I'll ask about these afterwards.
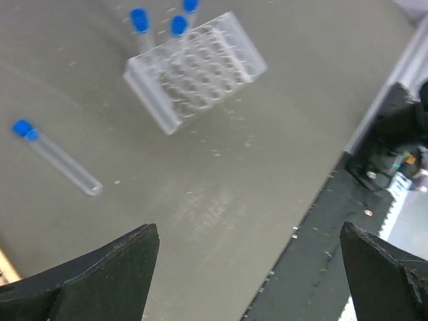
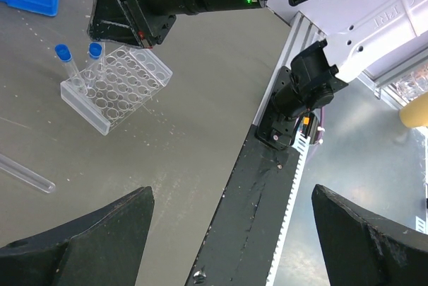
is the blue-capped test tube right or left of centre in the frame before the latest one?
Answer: left
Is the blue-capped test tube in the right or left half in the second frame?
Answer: left
